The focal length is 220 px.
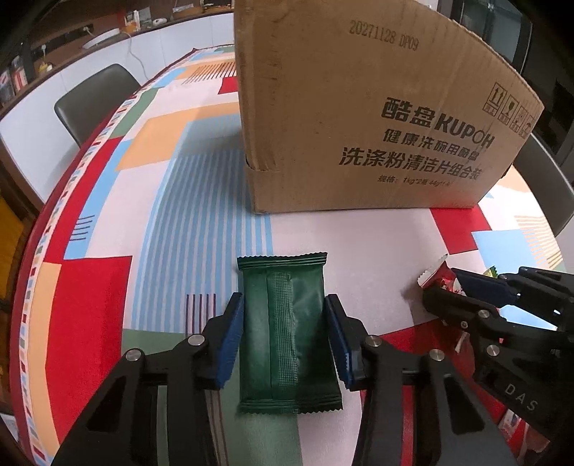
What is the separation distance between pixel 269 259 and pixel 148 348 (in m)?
0.097

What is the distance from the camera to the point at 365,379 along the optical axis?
6.3 cm

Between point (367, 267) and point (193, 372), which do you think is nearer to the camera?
point (193, 372)

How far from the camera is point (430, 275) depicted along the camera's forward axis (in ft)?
0.395

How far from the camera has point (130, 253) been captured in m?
0.140

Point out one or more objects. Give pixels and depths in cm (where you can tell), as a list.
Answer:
- large cardboard box (366,118): 9.1 cm
- grey chair (95,99)
- dark green snack packet (287,330): 11.0 cm

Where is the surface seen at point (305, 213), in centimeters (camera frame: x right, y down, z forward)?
(1.6, -2.2, 16.0)

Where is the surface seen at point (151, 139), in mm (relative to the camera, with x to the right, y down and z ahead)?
(-168, -132, 219)

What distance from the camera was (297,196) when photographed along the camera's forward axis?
14.3cm

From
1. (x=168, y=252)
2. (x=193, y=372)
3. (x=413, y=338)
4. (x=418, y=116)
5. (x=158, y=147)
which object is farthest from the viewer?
(x=158, y=147)

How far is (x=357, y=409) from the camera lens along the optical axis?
95 millimetres

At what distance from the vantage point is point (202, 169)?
186 mm

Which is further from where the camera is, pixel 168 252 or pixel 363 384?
pixel 168 252

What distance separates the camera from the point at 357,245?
5.88 inches

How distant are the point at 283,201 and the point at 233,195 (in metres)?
0.048

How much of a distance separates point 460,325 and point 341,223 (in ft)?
0.357

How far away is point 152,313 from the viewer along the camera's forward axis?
0.119 meters

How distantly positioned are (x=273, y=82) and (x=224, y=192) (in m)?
0.110
